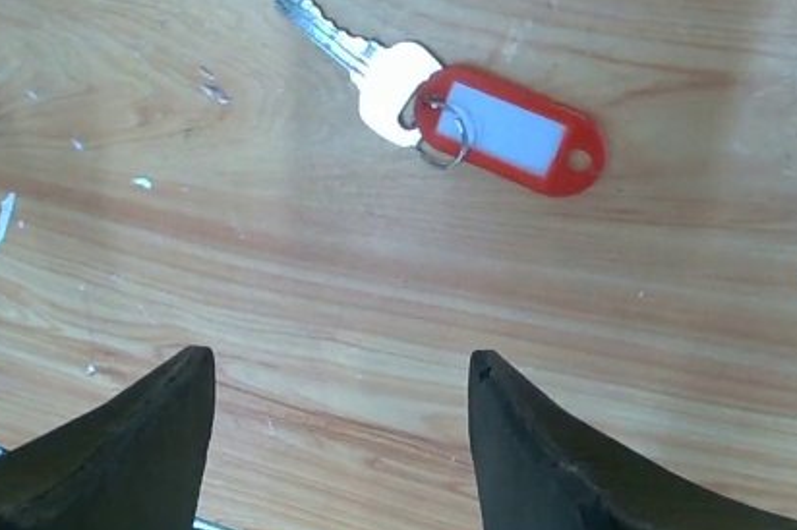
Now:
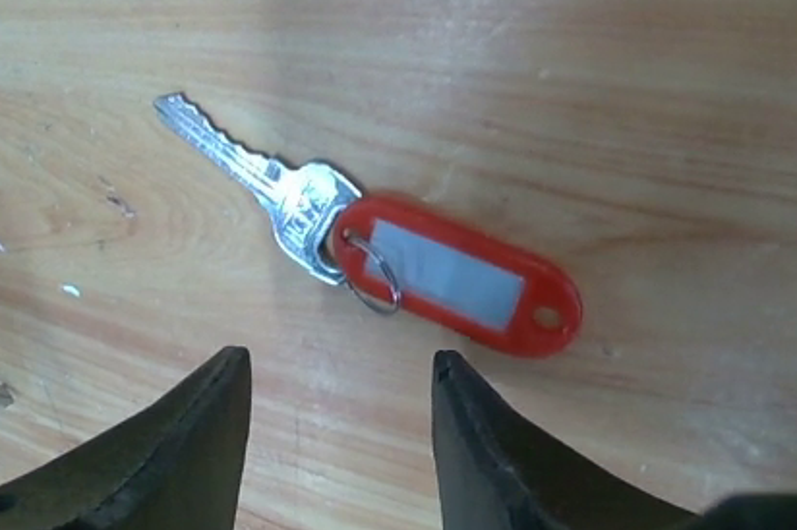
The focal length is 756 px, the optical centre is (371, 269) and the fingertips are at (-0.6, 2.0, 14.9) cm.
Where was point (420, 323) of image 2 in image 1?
[476, 177]
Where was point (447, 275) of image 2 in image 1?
[505, 131]
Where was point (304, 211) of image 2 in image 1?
[391, 84]
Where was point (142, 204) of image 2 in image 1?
[238, 90]
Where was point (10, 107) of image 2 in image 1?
[129, 7]
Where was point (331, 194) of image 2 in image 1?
[417, 68]
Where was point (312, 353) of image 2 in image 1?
[371, 219]
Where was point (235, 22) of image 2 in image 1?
out of view
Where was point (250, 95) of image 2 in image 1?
out of view
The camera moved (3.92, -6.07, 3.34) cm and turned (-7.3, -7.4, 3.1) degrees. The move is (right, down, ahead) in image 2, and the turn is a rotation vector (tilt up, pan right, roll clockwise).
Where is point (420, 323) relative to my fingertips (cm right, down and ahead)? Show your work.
In image 1: (476, 177)
Lens distortion: small
Corrected for the turn = (476, 177) rotated by (7.3, 7.4, -3.1) degrees = (574, 65)
Parallax in y = 65 - 323 = -258 px
Pixels from centre = 65 - 269 = -204 px
Depth = (focal length · move down - pixels from centre · move ahead) / parallax = (756 · (-6.07) - (-204) · 3.34) / (-258) = (-4588.92 - (-681.36)) / (-258) = -3907.56 / (-258) = 15.1 cm
Right of the camera = (x - centre x) · depth / focal length = (420 - 371) · 15.1 / 756 = 1.0 cm
Down from the camera = (y - centre y) · depth / focal length = (323 - 269) · 15.1 / 756 = 1.1 cm
From the fingertips = (right, down, depth) - fingertips = (1.0, 1.1, 15.1) - (-0.6, 2.0, 14.9) = (1.6, -0.9, 0.2) cm
Between the fingers? maybe
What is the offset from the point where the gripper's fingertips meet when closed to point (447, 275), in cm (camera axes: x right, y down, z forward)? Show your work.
In image 1: (505, 131)
Lens distortion: small
Corrected for the turn = (505, 131) rotated by (7.3, 7.4, -3.1) degrees = (604, 12)
Parallax in y = 12 - 275 = -263 px
Pixels from centre = 12 - 269 = -257 px
Depth = (focal length · move down - pixels from centre · move ahead) / parallax = (756 · (-6.07) - (-257) · 3.34) / (-263) = (-4588.92 - (-858.38)) / (-263) = -3730.54 / (-263) = 14.2 cm
Right of the camera = (x - centre x) · depth / focal length = (447 - 371) · 14.2 / 756 = 1.4 cm
Down from the camera = (y - centre y) · depth / focal length = (275 - 269) · 14.2 / 756 = 0.1 cm
From the fingertips = (right, down, depth) - fingertips = (1.4, 0.1, 14.2) - (-0.6, 2.0, 14.9) = (2.0, -1.9, -0.7) cm
Between the fingers? maybe
